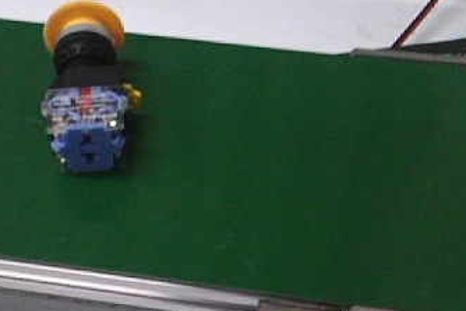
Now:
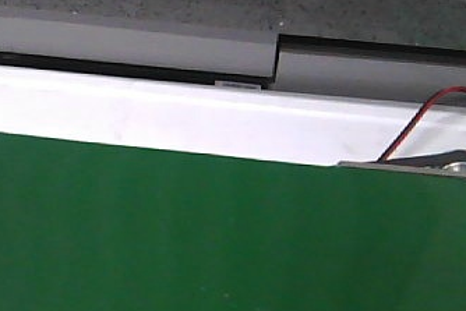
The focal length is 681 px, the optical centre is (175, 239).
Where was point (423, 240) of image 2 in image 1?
[440, 139]
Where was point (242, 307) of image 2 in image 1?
[244, 214]
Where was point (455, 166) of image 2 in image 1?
out of view
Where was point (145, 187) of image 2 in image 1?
[141, 81]
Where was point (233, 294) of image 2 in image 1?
[236, 201]
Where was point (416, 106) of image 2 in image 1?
out of view
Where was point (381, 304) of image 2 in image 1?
[392, 210]
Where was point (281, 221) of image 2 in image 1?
[287, 118]
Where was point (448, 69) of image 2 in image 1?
out of view
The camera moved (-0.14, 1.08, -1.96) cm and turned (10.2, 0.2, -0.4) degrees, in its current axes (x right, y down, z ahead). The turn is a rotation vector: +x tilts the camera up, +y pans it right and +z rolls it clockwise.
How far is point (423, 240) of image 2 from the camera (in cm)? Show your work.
Same point in image 1: (440, 139)
Lens distortion: small
Without the rotation = (440, 139) rotated by (-10.2, -0.2, 0.4) degrees = (435, 263)
Parallax in y = 263 - 240 = 23 px
Pixels from centre = 263 - 239 = 24 px
Depth = (focal length * move down - pixels from centre * move ahead) / parallax = (681 * 1.08 - 24 * (-1.96)) / 23 = (735.48 - (-47.04)) / 23 = 782.52 / 23 = 34.0 cm
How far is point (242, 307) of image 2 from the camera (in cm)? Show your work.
Same point in image 1: (244, 214)
Lens distortion: small
Without the rotation = (244, 214) rotated by (-10.2, -0.2, 0.4) degrees = (242, 336)
Parallax in y = 336 - 307 = 29 px
Pixels from centre = 336 - 239 = 97 px
Depth = (focal length * move down - pixels from centre * move ahead) / parallax = (681 * 1.08 - 97 * (-1.96)) / 29 = (735.48 - (-190.12)) / 29 = 925.6 / 29 = 31.9 cm
